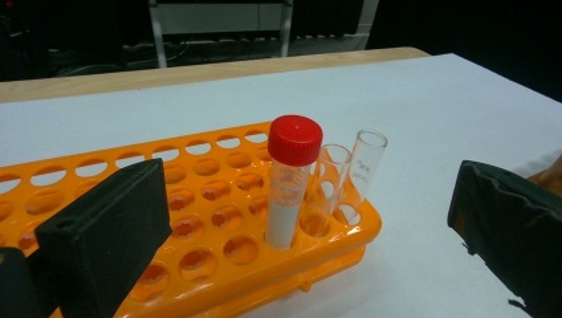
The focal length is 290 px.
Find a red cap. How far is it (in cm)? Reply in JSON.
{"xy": [296, 131], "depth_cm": 10.9}
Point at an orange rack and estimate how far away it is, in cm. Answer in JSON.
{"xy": [215, 274], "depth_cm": 13.8}
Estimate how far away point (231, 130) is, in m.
0.227
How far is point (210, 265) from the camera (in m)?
0.145
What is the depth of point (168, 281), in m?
0.133
